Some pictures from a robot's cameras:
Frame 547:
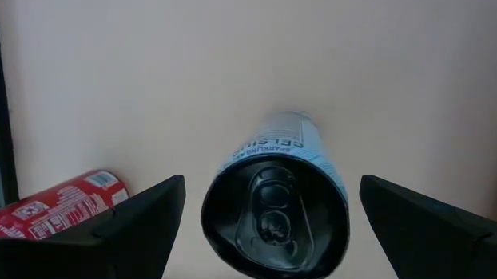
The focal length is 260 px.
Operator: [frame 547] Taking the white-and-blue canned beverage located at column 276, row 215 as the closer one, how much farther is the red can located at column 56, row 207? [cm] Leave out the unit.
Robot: 11.8
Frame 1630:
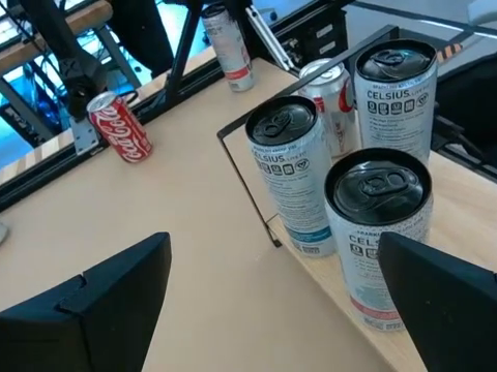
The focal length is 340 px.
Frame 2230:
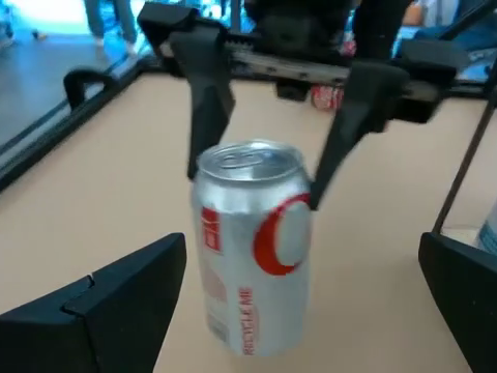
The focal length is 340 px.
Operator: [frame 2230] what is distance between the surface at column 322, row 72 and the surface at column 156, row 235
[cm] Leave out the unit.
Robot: 27.7
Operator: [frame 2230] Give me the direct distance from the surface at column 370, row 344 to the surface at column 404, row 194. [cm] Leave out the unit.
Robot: 21.5
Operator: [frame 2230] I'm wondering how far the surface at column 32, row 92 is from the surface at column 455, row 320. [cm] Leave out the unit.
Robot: 354.5
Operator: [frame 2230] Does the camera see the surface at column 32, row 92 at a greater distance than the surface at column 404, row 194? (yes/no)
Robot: yes
